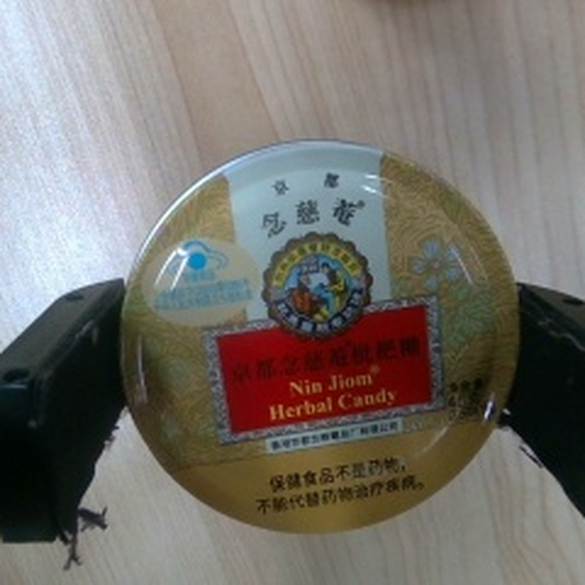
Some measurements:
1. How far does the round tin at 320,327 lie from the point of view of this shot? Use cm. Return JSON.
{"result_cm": 8.2}
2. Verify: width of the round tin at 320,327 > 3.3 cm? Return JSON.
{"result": true}
